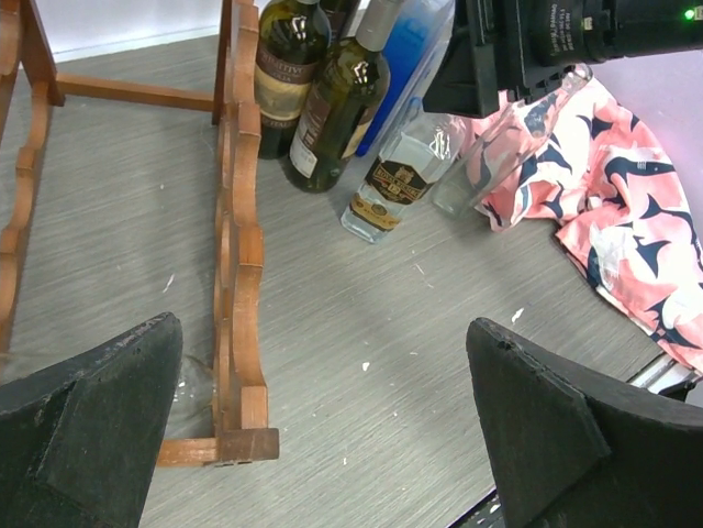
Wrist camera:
From where this photo was taken, how far away is pixel (420, 506), in cm?

50.9 cm

Estimate the camera's range to pixel (682, 59). In cm, please.

66.7 cm

I want to know how far pixel (682, 59) is from pixel (524, 293). In cm, please.

38.5 cm

How far does pixel (420, 506) sit from pixel (181, 486), in cm?

24.9 cm

Let me know the depth of pixel (291, 223). In cm, please.

59.4 cm

Compared with pixel (524, 293), is pixel (143, 447) farther from the camera?

No

